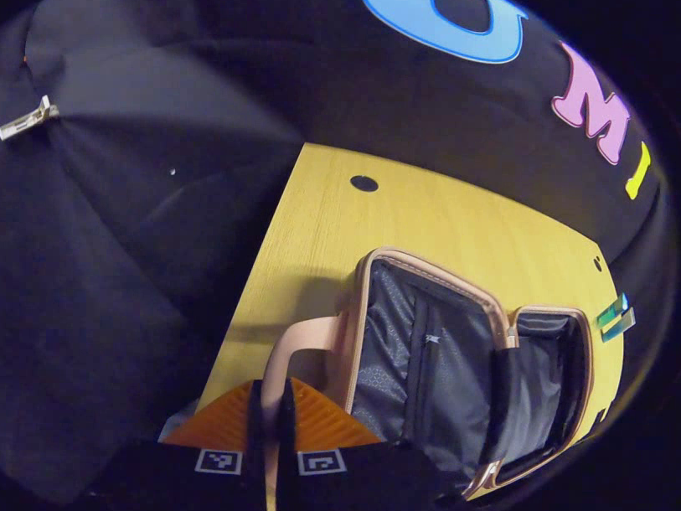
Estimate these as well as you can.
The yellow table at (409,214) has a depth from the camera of 0.480 m.
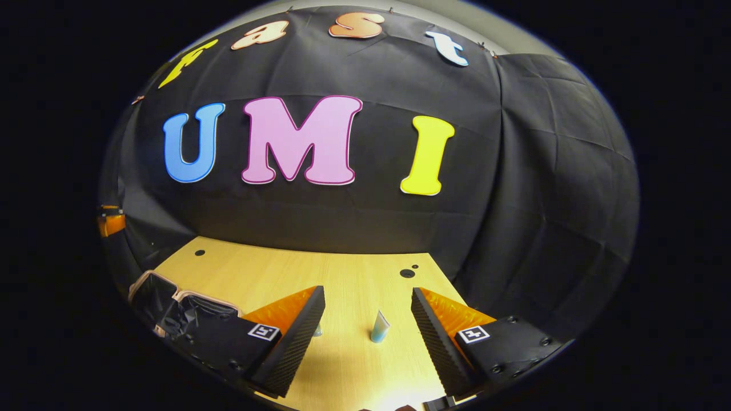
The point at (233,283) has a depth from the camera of 0.417 m.
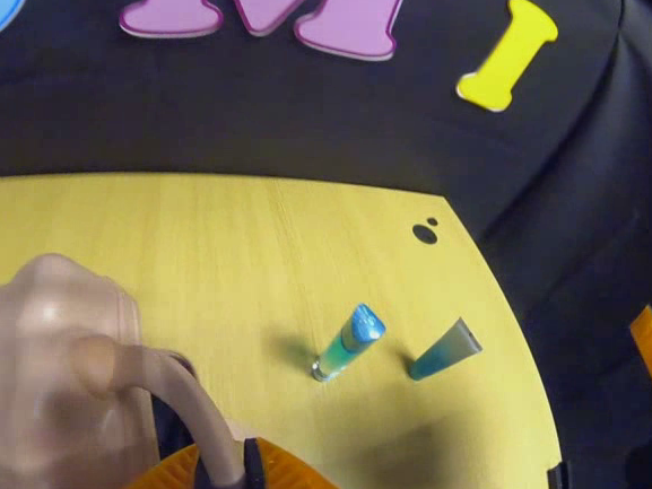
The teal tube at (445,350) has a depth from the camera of 0.406 m.
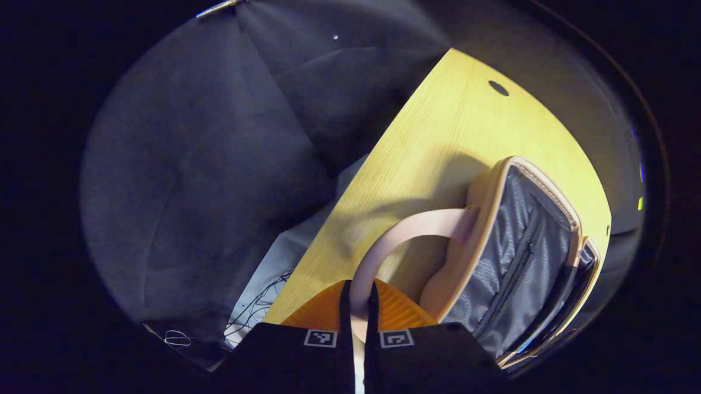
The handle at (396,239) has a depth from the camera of 0.123 m.
